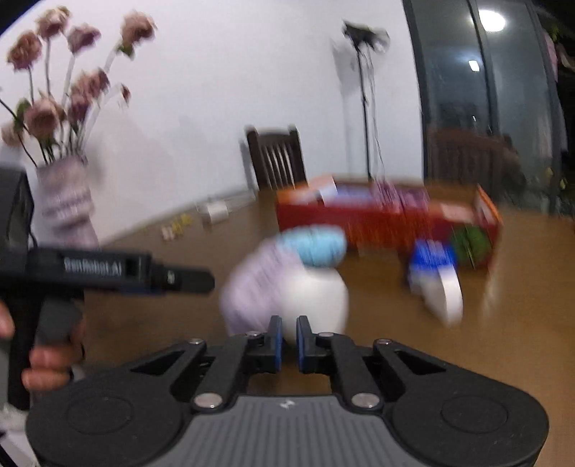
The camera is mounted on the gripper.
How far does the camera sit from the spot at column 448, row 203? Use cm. Around 44.9 centimetres
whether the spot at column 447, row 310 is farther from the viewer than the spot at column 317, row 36 No
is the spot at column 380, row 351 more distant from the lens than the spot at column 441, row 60 No
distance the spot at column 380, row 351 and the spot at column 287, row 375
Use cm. Around 11.9 centimetres
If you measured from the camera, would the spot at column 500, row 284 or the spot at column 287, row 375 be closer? The spot at column 287, row 375
